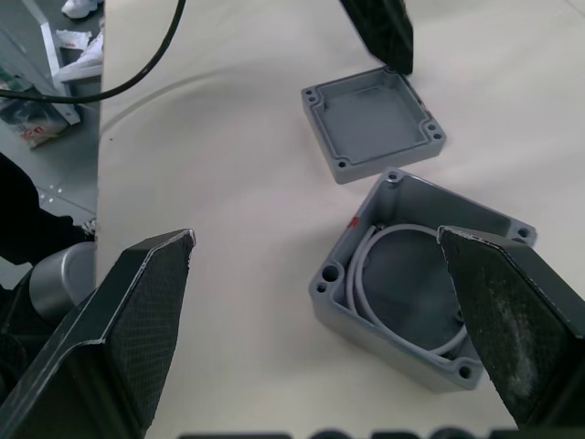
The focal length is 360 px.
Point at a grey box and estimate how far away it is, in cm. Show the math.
Pixel: (370, 121)
Edges: (318, 138), (423, 106)
Size in the image = √((423 - 318)² + (138 - 106)²) = 110 px
True size ≈ 7.2 cm
Depth = focal length × true size / size in the image = 360 × 7.2 / 110 = 23.6 cm
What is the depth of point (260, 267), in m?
0.200
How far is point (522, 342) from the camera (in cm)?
6.7
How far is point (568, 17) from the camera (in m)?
0.268
